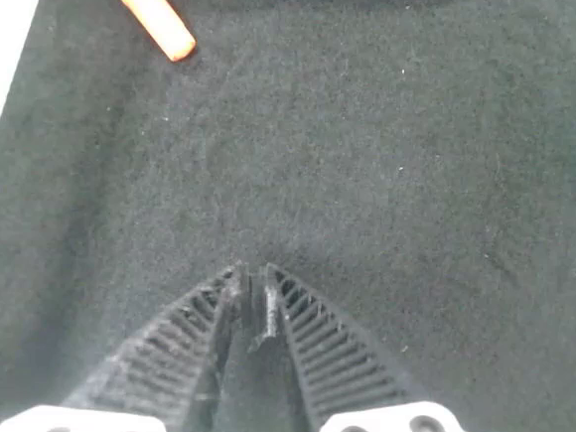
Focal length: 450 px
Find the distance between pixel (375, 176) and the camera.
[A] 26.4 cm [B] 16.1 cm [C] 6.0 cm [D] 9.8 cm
B

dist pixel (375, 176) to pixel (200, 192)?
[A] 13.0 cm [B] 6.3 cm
B

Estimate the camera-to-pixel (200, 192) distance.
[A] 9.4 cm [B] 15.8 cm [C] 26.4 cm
B

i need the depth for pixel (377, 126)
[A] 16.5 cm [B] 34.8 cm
A

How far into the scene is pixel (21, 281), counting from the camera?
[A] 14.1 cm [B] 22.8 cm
A

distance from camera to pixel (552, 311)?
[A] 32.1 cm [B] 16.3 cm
B

